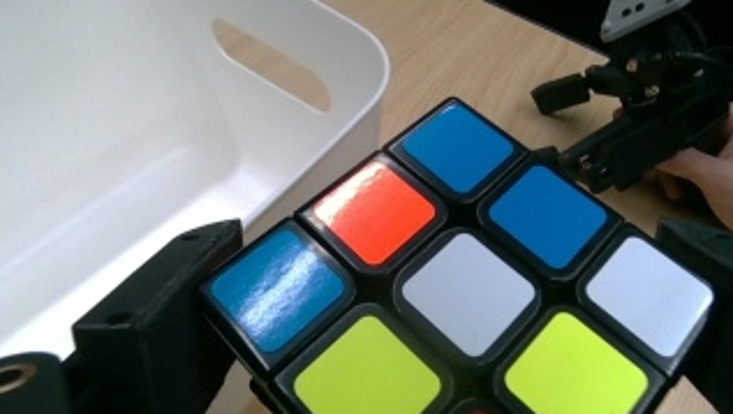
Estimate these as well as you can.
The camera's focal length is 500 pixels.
Input: which of the point at x=713, y=137 and the point at x=613, y=313 does the camera see from farther away
Output: the point at x=713, y=137
Input: Find a puzzle cube. Give the pixel, then the depth in inches.
Output: x=458, y=308, 3 inches
